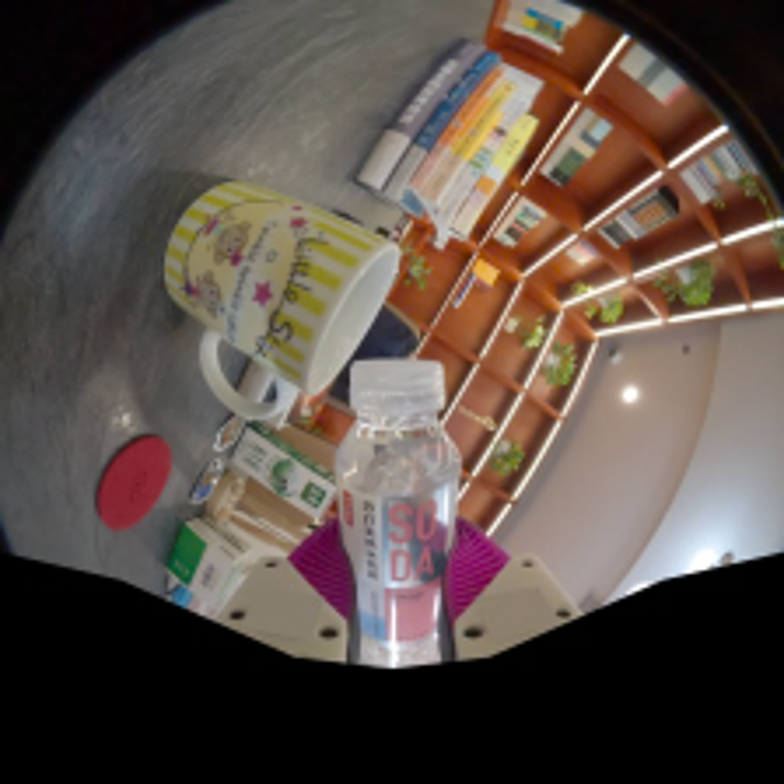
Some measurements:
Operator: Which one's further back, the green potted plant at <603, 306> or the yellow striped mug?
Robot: Looks like the green potted plant.
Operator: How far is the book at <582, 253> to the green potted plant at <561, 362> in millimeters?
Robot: About 904 mm, straight-line.
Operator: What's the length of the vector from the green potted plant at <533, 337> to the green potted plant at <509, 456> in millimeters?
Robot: Best guess: 960 mm.
